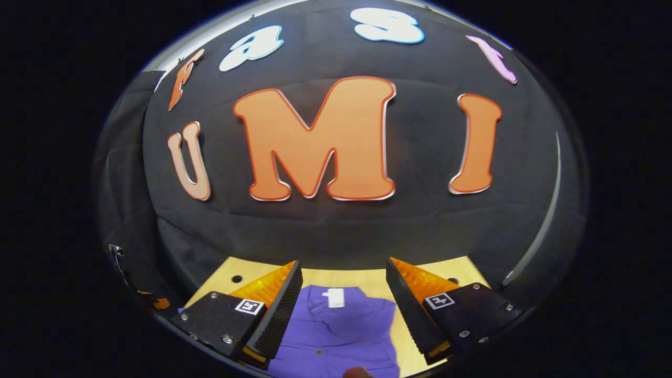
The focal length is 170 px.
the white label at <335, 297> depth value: 451 mm
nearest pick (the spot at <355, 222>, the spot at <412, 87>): the spot at <412, 87>
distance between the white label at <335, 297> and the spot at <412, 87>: 681 mm
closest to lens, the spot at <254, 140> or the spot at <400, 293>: the spot at <400, 293>
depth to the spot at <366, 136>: 323 mm
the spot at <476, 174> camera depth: 342 mm
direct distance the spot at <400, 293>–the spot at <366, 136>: 313 mm
